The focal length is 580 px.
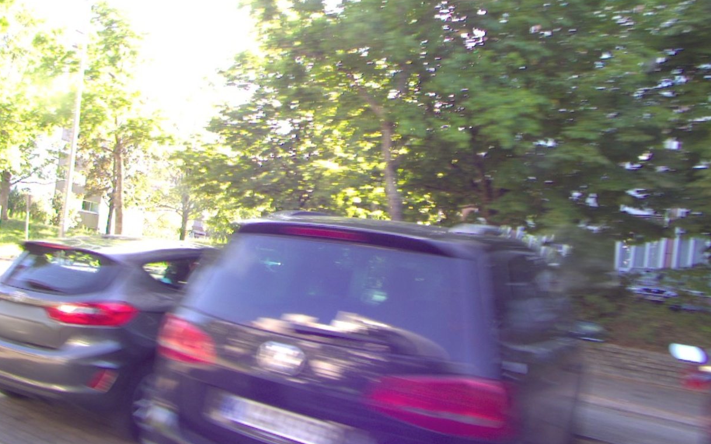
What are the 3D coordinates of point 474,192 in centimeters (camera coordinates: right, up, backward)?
(283, 66, -1428)

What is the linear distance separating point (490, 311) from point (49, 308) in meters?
3.11

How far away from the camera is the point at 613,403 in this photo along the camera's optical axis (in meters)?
7.83

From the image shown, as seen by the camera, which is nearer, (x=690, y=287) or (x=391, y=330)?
(x=391, y=330)

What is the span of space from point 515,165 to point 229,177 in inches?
304

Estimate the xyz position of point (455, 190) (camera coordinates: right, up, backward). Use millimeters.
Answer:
(2345, 699, -14041)

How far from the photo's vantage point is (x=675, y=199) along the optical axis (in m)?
10.8

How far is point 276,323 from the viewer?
2.46m

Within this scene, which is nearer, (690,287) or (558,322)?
(558,322)

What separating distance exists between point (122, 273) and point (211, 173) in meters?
12.4

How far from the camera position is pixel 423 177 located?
13.9m

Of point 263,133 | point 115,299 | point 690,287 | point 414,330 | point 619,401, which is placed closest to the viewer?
point 414,330

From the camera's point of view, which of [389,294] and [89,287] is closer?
[389,294]

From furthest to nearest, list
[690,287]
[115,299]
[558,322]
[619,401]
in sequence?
1. [690,287]
2. [619,401]
3. [115,299]
4. [558,322]

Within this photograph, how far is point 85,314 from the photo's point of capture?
12.7 feet

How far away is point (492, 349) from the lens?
219 centimetres

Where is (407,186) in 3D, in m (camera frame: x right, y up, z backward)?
(1.16, 0.77, -13.56)

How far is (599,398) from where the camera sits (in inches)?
319

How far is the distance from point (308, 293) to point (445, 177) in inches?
512

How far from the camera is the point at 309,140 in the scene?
1815cm

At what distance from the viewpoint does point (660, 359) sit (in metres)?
10.7

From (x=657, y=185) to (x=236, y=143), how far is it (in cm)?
1024

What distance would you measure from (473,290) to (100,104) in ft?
54.7
